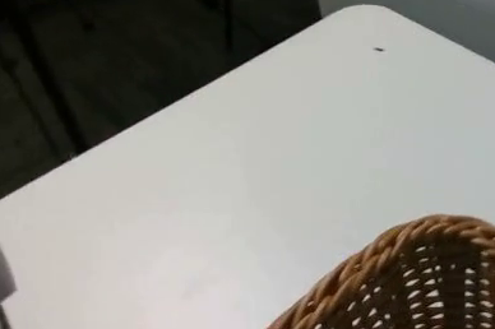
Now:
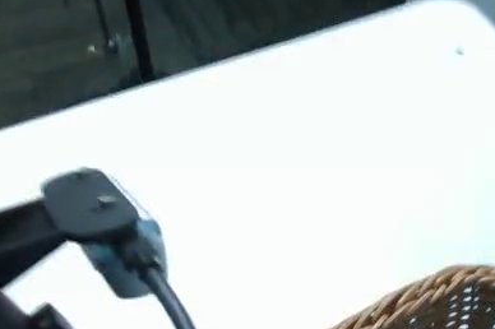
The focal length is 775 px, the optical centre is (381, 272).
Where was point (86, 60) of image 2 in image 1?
hidden
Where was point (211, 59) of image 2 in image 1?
hidden
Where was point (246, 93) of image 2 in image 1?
[168, 143]
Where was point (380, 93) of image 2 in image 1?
[306, 109]
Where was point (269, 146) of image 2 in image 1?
[201, 186]
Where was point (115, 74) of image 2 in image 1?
hidden
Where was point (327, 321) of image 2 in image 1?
out of view
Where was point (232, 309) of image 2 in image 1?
out of view
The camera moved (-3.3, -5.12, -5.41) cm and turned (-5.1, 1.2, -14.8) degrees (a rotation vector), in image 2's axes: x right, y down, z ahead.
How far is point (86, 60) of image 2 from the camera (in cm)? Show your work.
Same point in image 1: hidden, so can't triangulate
Estimated depth: about 185.9 cm
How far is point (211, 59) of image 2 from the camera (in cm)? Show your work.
Same point in image 1: hidden, so can't triangulate
Estimated depth: about 189.5 cm
